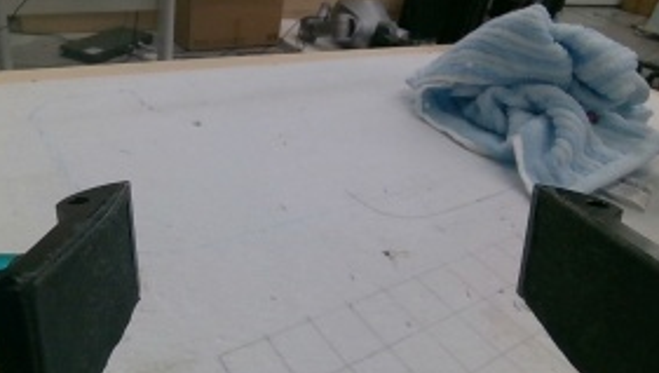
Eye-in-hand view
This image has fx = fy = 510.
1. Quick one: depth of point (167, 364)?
about 16.7 cm
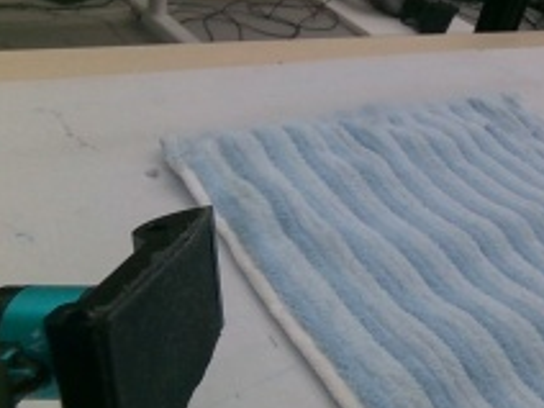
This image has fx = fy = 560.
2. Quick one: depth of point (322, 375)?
about 17.9 cm
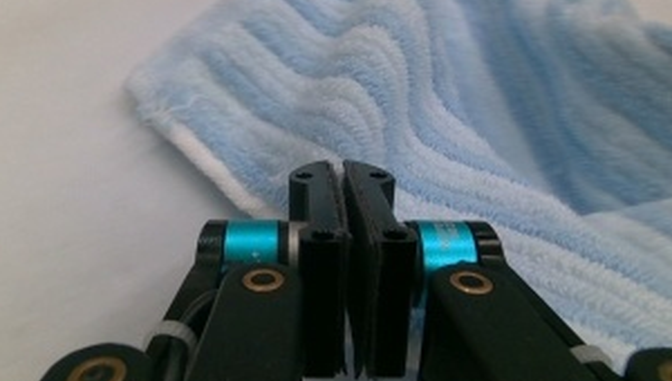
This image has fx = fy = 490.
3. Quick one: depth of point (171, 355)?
about 6.1 cm
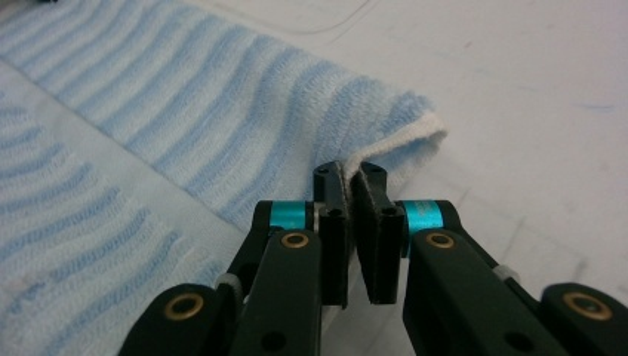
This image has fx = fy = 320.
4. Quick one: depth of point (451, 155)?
about 12.2 cm
